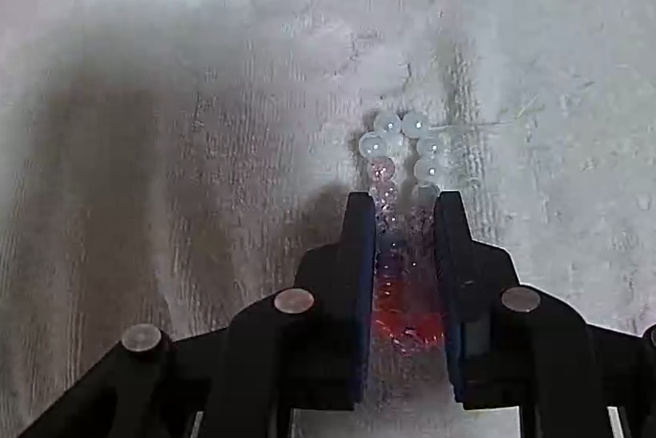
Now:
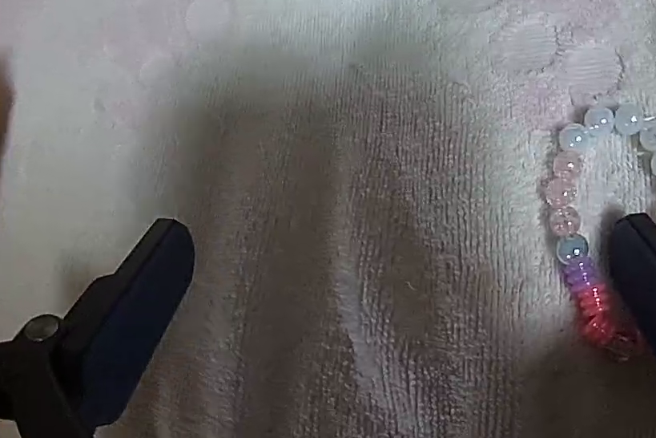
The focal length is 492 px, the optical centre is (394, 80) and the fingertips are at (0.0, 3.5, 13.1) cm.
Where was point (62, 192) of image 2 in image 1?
out of view
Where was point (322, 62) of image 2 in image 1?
[151, 53]
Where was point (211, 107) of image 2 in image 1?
[56, 88]
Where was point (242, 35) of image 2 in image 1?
[85, 22]
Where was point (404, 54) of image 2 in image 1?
[220, 50]
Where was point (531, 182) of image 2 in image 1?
[319, 171]
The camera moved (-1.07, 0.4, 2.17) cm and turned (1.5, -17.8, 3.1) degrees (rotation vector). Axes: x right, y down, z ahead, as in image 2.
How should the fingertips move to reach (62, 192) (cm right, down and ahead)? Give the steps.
Match in image 1: out of view, so can't triangulate
Depth ≈ 14.3 cm
Right of the camera ≈ -11.9 cm
Down from the camera ≈ 4.0 cm
From the fingertips = (right, down, depth) - fingertips = (-11.9, 4.0, 14.3) - (0.0, 3.5, 13.1) = (-11.9, 0.5, 1.2) cm
Would closing now pinch that exact spot? no
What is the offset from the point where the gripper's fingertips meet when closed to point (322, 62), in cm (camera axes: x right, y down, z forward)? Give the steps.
Match in image 1: (151, 53)
Lens distortion: too large to triangulate
Depth ≈ 14.9 cm
Right of the camera = (x - centre x) × depth / focal length = (322 - 394) × 14.9 / 492 = -2.2 cm
Down from the camera = (y - centre y) × depth / focal length = (62 - 80) × 14.9 / 492 = -0.5 cm
From the fingertips = (right, down, depth) - fingertips = (-2.2, -0.5, 14.9) - (0.0, 3.5, 13.1) = (-2.2, -4.0, 1.8) cm
Would closing now pinch that exact spot? no
